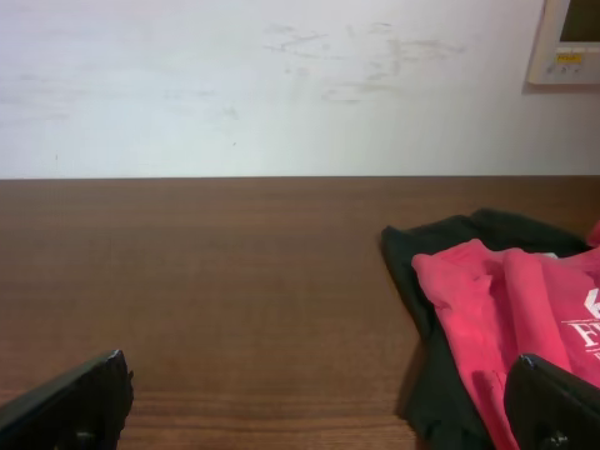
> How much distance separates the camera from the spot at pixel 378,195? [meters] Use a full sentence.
The z-distance from the camera to the spot at pixel 378,195 is 0.576 meters.
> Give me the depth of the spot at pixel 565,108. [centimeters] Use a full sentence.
The z-distance from the camera to the spot at pixel 565,108 is 59.0 centimeters.
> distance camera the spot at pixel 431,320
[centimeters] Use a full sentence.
Looking through the camera, the spot at pixel 431,320 is about 34.0 centimeters away.
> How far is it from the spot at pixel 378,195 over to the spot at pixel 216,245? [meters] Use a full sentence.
The distance separating the spot at pixel 378,195 and the spot at pixel 216,245 is roughly 0.243 meters.
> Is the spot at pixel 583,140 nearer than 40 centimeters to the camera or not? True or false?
false
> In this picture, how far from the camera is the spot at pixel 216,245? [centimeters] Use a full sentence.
Relative to the camera, the spot at pixel 216,245 sits at a depth of 46.4 centimeters.
